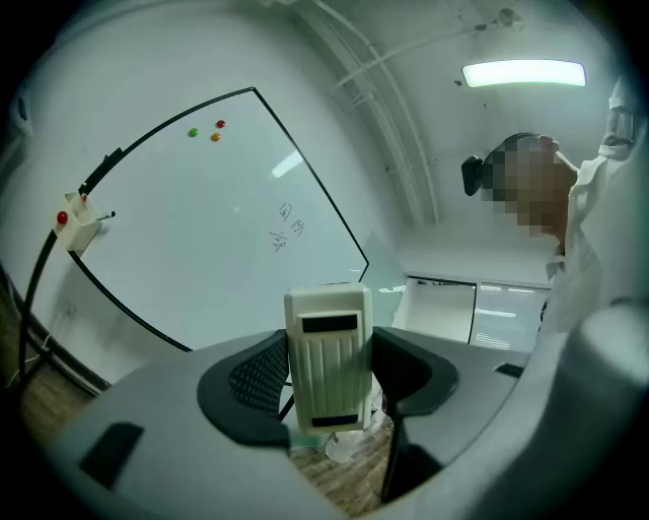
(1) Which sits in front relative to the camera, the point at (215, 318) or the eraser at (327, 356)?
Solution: the eraser at (327, 356)
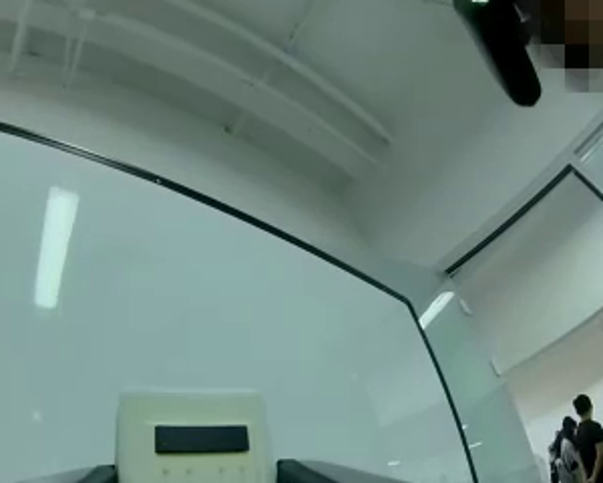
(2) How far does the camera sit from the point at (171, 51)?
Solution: around 1498mm
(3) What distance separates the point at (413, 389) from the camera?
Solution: around 428mm
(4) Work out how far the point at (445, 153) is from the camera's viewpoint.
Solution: around 2021mm
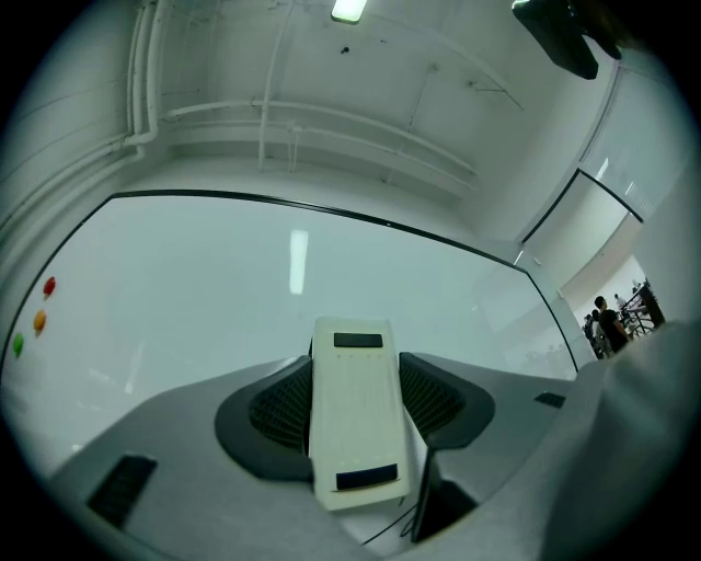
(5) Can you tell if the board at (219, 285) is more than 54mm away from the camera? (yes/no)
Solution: yes
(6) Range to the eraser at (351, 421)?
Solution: around 70mm
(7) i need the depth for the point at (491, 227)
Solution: around 1405mm
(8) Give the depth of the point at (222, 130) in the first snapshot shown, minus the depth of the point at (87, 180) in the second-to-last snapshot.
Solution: 122mm
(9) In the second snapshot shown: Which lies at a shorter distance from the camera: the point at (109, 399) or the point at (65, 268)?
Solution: the point at (109, 399)
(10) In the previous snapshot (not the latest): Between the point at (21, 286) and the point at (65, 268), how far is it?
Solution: around 40mm
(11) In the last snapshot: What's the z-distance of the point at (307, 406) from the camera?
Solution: around 76mm
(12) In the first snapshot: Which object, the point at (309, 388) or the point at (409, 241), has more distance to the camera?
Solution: the point at (409, 241)
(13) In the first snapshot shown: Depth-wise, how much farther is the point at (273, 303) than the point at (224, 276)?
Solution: around 130mm
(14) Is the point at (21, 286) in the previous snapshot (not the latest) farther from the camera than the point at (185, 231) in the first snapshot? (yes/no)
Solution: no
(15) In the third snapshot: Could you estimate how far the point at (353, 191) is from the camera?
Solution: around 1386mm
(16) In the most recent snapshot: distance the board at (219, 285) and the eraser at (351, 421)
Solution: around 152mm
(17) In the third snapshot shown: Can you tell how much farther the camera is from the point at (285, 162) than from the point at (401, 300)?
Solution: around 1363mm
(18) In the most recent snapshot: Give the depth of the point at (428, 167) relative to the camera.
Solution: around 1469mm
